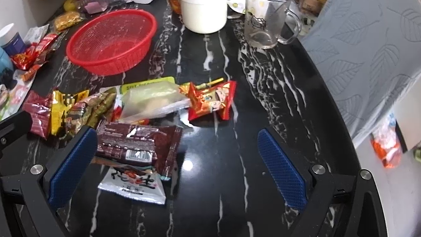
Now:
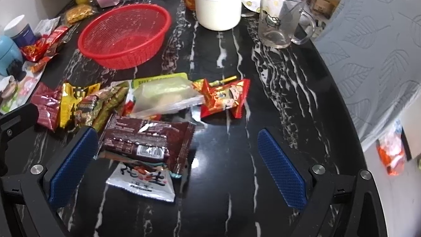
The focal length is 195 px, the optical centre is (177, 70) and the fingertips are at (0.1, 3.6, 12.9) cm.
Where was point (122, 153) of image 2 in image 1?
[111, 158]
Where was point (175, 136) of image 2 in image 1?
[163, 140]
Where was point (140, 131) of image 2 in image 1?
[128, 135]
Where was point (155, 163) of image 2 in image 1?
[144, 167]
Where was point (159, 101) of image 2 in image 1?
[146, 105]
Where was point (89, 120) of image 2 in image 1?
[79, 126]
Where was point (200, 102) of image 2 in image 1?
[186, 106]
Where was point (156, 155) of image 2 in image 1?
[145, 159]
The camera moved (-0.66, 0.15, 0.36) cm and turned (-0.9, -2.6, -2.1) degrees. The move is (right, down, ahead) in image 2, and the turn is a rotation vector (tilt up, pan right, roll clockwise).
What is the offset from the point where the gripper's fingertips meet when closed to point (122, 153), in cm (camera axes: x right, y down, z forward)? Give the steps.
In image 1: (111, 158)
Lens distortion: too large to triangulate
Depth by eye ≈ 17.9 cm
Right of the camera ≈ -5.6 cm
Down from the camera ≈ 8.4 cm
Offset = (right, down, depth) − fingertips = (-5.6, 8.4, 17.9) − (0.1, 3.6, 12.9) = (-5.7, 4.8, 5.0) cm
Is that point where the fingertips would close? no
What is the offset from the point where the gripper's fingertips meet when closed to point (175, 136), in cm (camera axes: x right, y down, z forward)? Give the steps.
In image 1: (163, 140)
Lens distortion: small
Corrected for the turn = (163, 140) rotated by (0.9, 2.6, 2.1) degrees = (169, 136)
Shift in x = 169 − 175 = -6 px, too small to triangulate
Depth by eye ≈ 19.3 cm
Right of the camera ≈ -0.2 cm
Down from the camera ≈ 6.8 cm
Offset = (right, down, depth) − fingertips = (-0.2, 6.8, 19.3) − (0.1, 3.6, 12.9) = (-0.3, 3.2, 6.4) cm
Is that point where the fingertips would close? no
